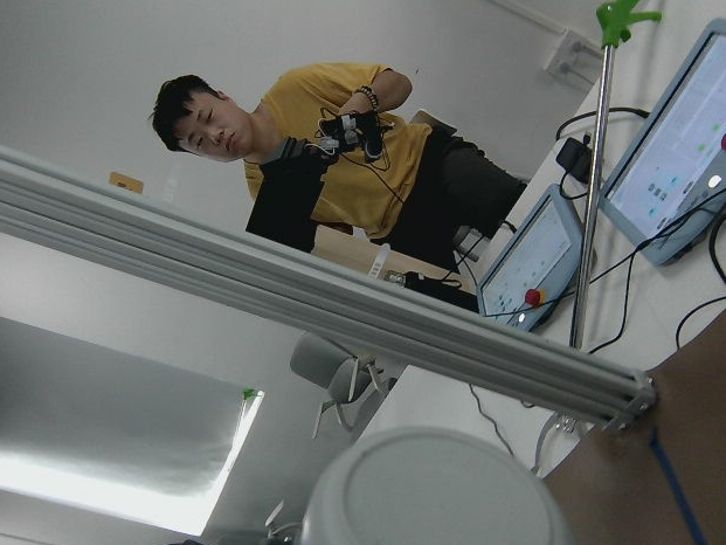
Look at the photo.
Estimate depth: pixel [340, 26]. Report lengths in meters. 2.124
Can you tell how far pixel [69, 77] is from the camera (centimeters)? 227.5
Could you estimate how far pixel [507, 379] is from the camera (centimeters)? 51.2
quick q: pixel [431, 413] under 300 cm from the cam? Yep
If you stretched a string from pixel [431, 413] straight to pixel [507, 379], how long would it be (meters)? 0.790
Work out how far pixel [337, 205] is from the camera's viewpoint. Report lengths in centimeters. 163.9
